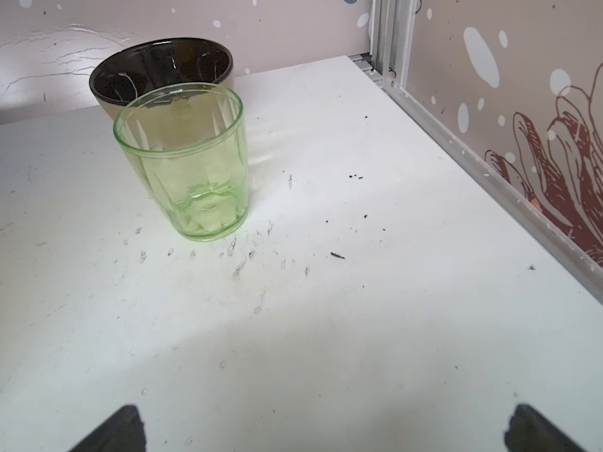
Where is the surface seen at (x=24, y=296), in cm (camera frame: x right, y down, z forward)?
(-16.9, 4.0, 23.5)

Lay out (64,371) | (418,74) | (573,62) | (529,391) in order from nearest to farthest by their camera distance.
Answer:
(529,391)
(64,371)
(573,62)
(418,74)

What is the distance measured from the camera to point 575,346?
0.19m

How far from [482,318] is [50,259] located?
0.915 feet

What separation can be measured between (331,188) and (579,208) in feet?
0.66

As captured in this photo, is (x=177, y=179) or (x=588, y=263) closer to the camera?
(x=177, y=179)

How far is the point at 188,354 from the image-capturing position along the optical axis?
0.20 metres

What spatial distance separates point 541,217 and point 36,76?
523mm

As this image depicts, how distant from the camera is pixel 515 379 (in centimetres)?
18.3

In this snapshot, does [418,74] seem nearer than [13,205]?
No

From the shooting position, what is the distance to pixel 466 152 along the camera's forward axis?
382 millimetres

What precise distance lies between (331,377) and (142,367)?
10.1 centimetres

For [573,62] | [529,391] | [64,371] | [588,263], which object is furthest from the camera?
[588,263]

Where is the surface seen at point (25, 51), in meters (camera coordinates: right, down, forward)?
(-0.285, -0.169, 0.391)

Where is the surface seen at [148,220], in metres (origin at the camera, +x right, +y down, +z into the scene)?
(-0.112, -0.004, 0.275)

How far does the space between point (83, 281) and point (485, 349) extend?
0.25 meters

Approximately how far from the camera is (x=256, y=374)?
0.638ft

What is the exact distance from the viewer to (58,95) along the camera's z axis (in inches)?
16.19

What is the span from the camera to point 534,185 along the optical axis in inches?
12.44

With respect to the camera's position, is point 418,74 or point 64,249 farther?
point 418,74

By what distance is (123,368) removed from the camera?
7.89 inches

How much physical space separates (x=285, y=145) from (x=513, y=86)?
21.0 centimetres

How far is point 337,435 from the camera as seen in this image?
0.17 metres
